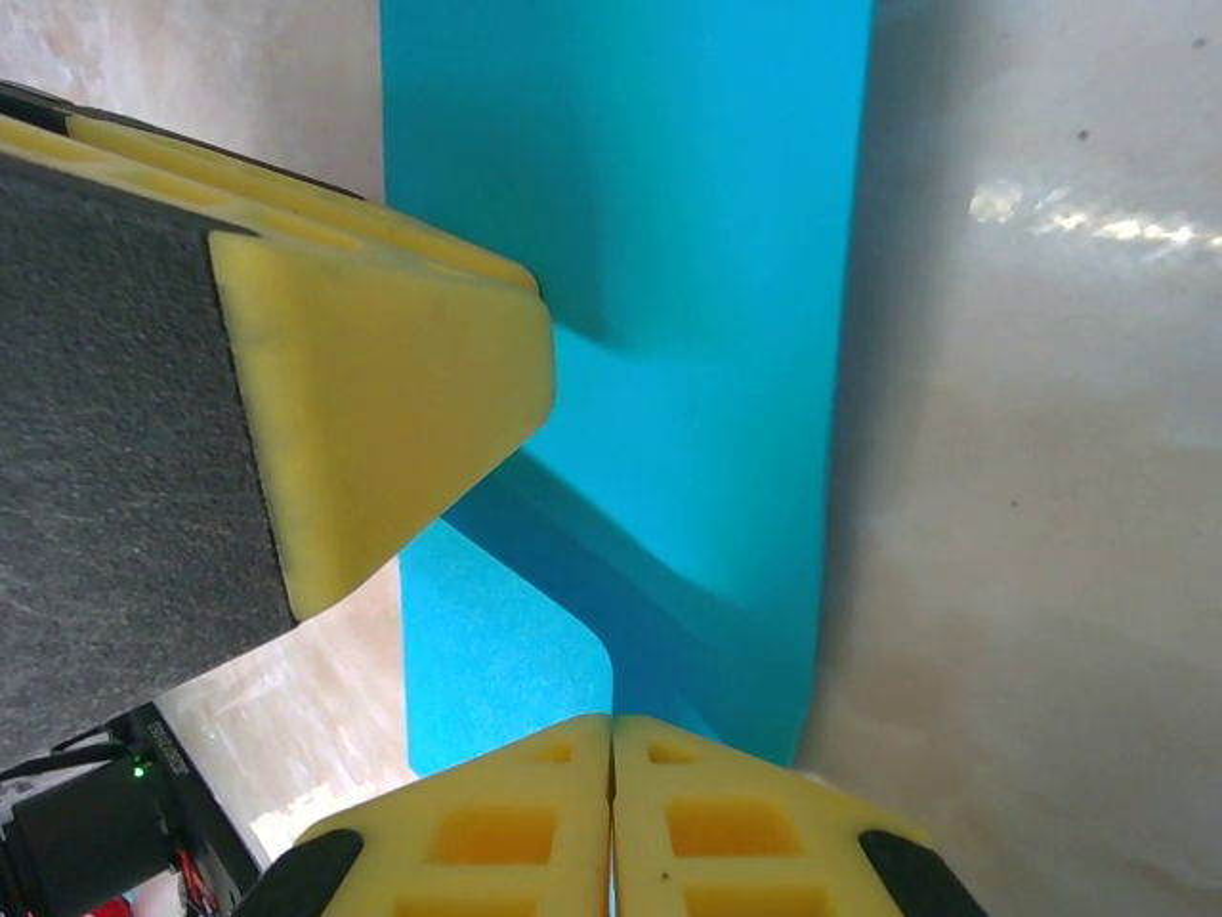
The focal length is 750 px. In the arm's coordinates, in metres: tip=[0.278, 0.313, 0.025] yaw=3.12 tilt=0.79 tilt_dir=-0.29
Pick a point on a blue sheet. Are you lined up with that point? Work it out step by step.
Blue sheet: at (655, 151)
Spot straight below the gripper: (685, 705)
Error right in the picture ≈ -0.004 m
Error up in the picture ≈ 0.071 m
Picture right, in the arm's axes = (cos(yaw), sin(yaw)) = (cos(3.12), sin(3.12)) = (-1.000, 0.022)
Picture up, in the arm's axes = (-sin(yaw), cos(yaw)) = (-0.022, -1.000)
Move = error right × picture right + error up × picture up = -0.004 × (-1.000, 0.022) + 0.071 × (-0.022, -1.000) = (0.002, -0.071) m
Target = tip + move = (0.278, 0.313) + (0.002, -0.071) = (0.280, 0.242) m
Length of the move = √(0.002² + (-0.071)²) = 0.071 m
Lined up (within 0.02 m)? 0.071 ≥ 0.02, so no
